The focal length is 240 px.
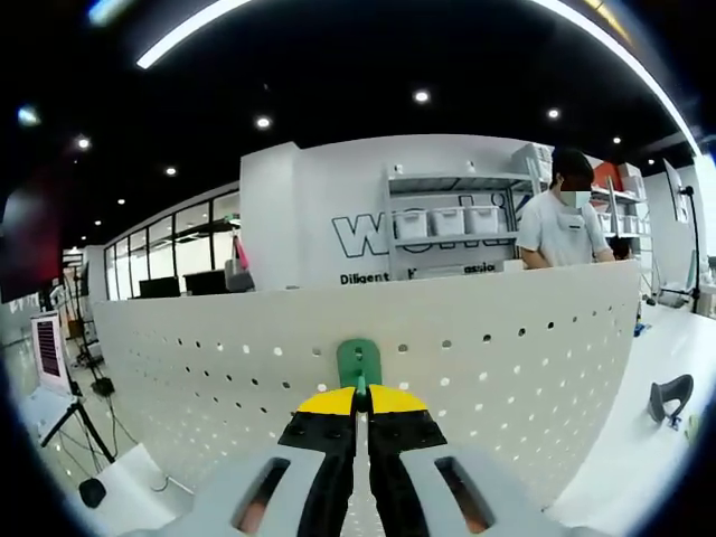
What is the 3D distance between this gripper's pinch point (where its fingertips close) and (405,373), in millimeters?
16

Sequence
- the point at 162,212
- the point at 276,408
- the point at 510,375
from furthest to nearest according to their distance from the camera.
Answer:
the point at 162,212 → the point at 276,408 → the point at 510,375

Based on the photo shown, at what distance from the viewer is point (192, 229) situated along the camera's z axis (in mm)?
3339

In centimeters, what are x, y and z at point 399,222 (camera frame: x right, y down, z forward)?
(32.8, -46.6, 196.8)

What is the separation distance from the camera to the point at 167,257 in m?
3.453

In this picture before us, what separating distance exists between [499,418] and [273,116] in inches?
128.90

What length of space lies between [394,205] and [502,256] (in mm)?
1373

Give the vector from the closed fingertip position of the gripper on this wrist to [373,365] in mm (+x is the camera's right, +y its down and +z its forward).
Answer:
(-5, -5, 1)

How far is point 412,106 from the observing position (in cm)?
233.4

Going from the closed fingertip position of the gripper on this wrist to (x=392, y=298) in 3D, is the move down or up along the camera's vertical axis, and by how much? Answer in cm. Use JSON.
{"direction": "up", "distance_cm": 4.3}

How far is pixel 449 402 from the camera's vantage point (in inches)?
5.17

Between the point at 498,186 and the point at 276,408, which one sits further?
the point at 498,186

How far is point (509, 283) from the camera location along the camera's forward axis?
121 millimetres

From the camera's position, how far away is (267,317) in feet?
0.456

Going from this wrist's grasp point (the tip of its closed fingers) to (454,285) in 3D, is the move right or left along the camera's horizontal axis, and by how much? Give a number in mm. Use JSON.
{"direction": "right", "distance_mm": 41}

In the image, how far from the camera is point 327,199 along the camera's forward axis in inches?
100.84

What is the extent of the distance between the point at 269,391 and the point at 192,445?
18.5 centimetres

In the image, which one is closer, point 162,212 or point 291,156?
point 291,156

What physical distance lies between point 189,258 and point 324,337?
4.423 meters

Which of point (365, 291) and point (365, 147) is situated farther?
point (365, 147)

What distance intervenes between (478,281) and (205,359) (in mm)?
203

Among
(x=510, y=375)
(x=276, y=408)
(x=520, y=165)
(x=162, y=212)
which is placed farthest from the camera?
(x=162, y=212)

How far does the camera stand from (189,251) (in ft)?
11.026

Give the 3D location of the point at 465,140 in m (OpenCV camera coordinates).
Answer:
(1.296, -1.693, 2.378)

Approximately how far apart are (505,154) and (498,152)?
0.101 m

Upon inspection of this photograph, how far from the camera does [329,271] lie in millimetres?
2607

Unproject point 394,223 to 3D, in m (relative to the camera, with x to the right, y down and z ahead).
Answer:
(0.285, -0.464, 2.008)
